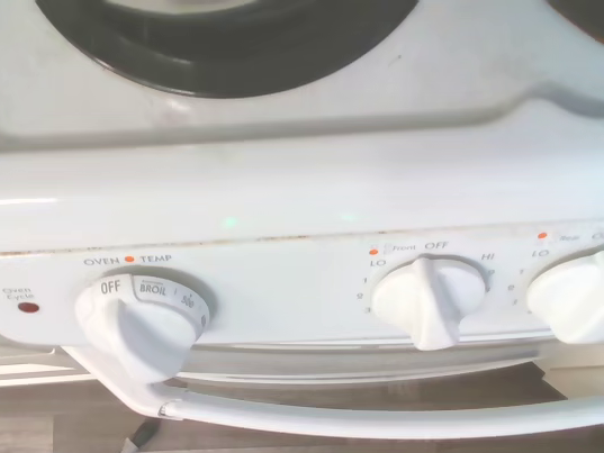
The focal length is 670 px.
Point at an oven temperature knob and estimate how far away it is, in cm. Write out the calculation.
Position in the image: (144, 314)
Edges: (97, 282), (187, 353)
Size in pixels = sqrt((187 - 97)^2 + (353 - 282)^2) = 115 px
Real size ≈ 5.4 cm
Depth = focal length * real size / size in pixels = 670 * 5.4 / 115 = 31.5 cm
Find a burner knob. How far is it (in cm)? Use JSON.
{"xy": [431, 297], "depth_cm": 28.6}
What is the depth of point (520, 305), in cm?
32.8
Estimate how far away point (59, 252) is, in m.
0.29
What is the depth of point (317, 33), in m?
0.28
